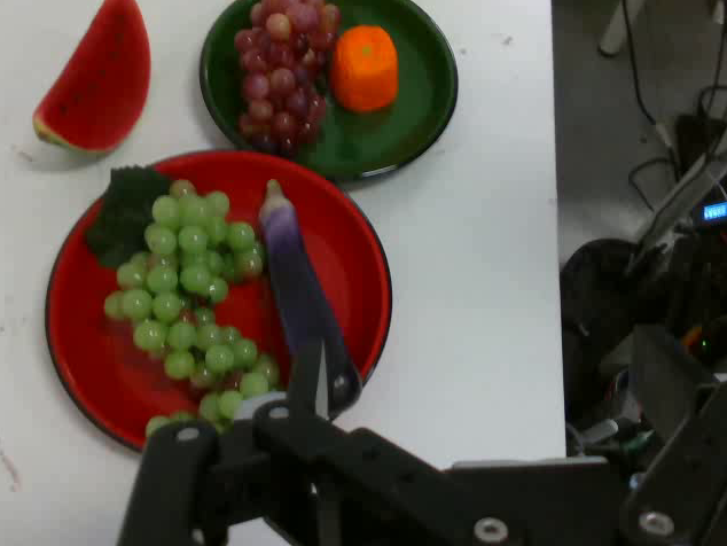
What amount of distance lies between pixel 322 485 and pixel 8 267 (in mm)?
497

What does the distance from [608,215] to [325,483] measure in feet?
4.21

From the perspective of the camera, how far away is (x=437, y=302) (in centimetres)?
55.3

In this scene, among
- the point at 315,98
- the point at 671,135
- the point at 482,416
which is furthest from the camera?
the point at 671,135

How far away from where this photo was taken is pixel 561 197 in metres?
1.31

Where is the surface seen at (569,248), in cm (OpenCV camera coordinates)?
(37.5, -4.5, 127.0)

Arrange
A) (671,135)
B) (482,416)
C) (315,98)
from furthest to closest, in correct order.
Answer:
(671,135), (315,98), (482,416)

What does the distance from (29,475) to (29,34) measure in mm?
388

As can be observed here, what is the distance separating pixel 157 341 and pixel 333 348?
120 millimetres

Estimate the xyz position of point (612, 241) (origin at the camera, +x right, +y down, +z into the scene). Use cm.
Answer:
(38.2, -4.8, 106.9)

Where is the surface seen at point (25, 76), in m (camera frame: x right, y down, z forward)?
(-0.293, -0.171, 0.608)

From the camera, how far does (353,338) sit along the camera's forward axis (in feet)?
1.72

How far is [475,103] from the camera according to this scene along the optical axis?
0.64 metres

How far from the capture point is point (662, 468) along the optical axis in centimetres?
10.6

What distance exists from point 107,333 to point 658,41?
1.38 m

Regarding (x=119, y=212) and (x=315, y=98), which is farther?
(x=315, y=98)

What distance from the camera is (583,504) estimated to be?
0.11 m

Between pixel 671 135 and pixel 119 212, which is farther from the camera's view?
pixel 671 135

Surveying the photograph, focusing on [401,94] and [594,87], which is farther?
[594,87]

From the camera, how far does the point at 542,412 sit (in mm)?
526

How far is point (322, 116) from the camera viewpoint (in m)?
0.59

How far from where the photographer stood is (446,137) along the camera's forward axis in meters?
0.62

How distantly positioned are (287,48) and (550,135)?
0.25 metres
